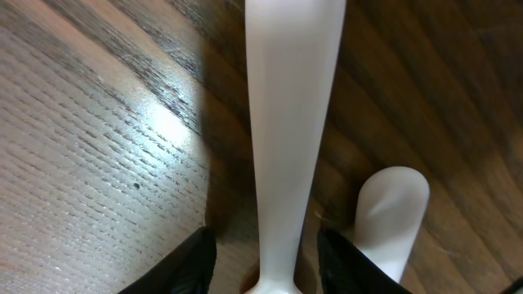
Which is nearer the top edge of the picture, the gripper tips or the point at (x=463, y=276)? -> The gripper tips are nearer the top of the picture than the point at (x=463, y=276).
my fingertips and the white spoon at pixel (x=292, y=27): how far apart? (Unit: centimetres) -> Looks like 7.1 cm.
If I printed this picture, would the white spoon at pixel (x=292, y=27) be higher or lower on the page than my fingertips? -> In the picture, the white spoon at pixel (x=292, y=27) appears higher than the fingertips.
